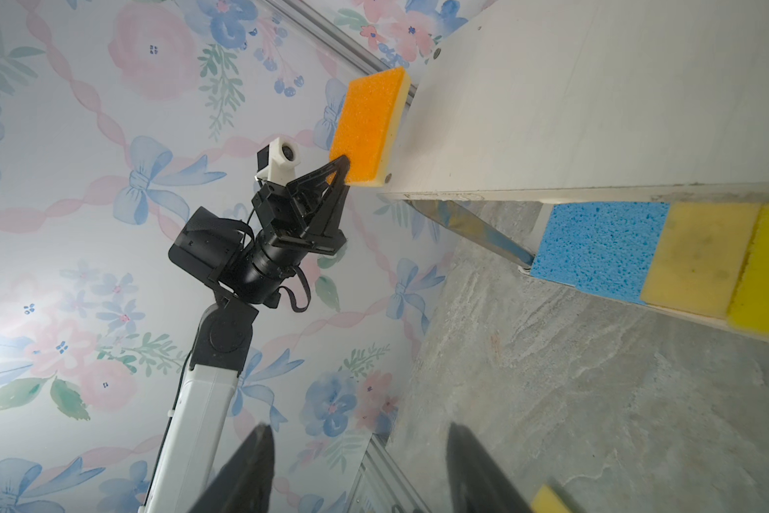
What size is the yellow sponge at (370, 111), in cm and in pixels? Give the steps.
Actual size: about 12.6 cm
Endpoints: (352, 185), (381, 72)
Size in the image = sqrt((381 - 352)^2 + (185 - 72)^2) = 117 px
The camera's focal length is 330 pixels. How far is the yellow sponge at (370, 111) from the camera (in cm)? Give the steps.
Depth = focal length * actual size / size in the image = 330 * 12.6 / 117 = 35.5 cm
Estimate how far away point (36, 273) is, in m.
0.527
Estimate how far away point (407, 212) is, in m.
0.812
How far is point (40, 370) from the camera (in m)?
0.548
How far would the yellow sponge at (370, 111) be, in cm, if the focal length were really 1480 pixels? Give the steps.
Depth = focal length * actual size / size in the image = 1480 * 12.6 / 117 = 159.4 cm
